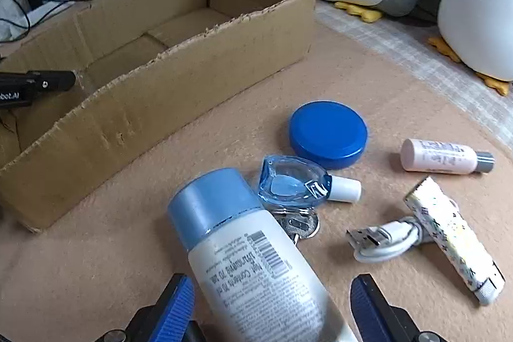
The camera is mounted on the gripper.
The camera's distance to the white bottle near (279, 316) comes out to 112 mm.
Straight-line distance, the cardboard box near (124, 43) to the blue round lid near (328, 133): 235 mm.
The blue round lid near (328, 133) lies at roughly 178 mm from the camera.
